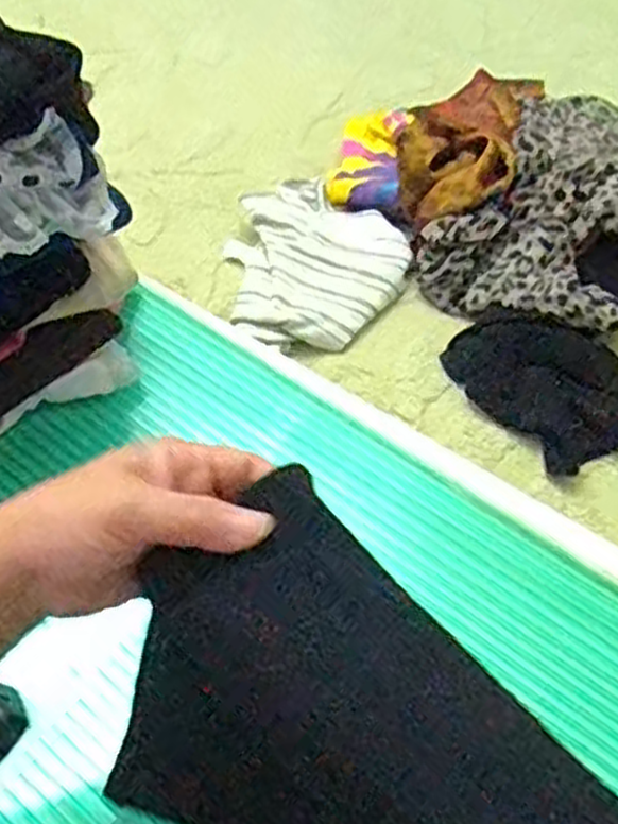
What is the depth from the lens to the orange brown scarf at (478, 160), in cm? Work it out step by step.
Edge pixels: (398, 179), (544, 93)
Actual span across the view ≈ 19.3 cm
Apparent span = sqrt((544 - 398)^2 + (179 - 93)^2) = 169 px
Focal length ≈ 840 px
Depth = focal length * actual span / apparent span = 840 * 19.3 / 169 = 95.9 cm
